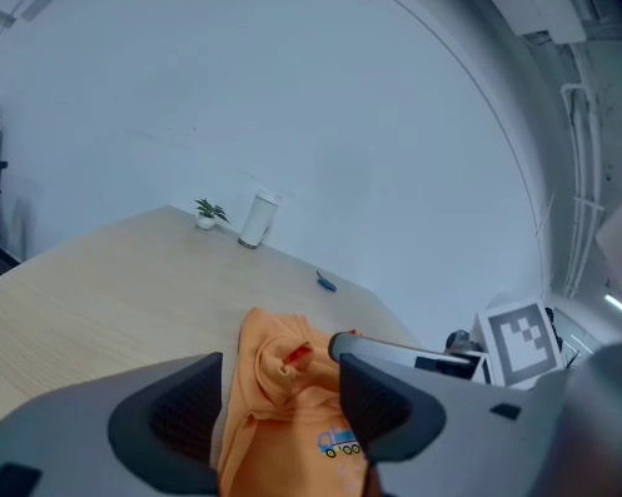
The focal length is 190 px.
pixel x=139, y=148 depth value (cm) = 47
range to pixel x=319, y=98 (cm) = 61
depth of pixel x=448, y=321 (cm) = 131
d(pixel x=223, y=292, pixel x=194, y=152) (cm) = 54
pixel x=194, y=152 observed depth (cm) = 55
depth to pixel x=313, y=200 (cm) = 73
